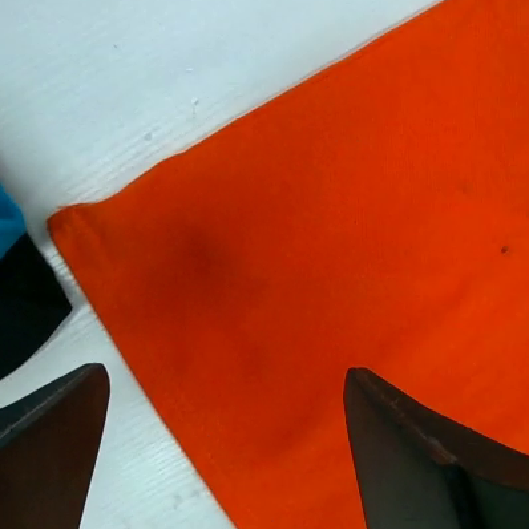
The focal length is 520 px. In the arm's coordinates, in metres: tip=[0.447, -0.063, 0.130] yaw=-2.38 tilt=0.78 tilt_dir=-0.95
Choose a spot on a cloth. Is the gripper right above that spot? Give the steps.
Cloth: at (443, 217)
Going straight down, the gripper lands at: (204, 327)
Error right in the picture ≈ 0.117 m
Error up in the picture ≈ 0.054 m
Picture right, in the arm's axes = (cos(yaw), sin(yaw)) = (cos(-2.38), sin(-2.38)) = (-0.724, -0.690)
Picture up, in the arm's axes = (-sin(yaw), cos(yaw)) = (0.690, -0.724)
Move = error right * picture right + error up * picture up = 0.117 * (-0.724, -0.690) + 0.054 * (0.690, -0.724) = (-0.047, -0.120) m
New position = tip + move = (0.447, -0.063) + (-0.047, -0.120) = (0.400, -0.183) m
Length of the move = sqrt((-0.047)^2 + (-0.120)^2) = 0.129 m
Lined up (within 0.02 m)? 0.129 >= 0.02, so no
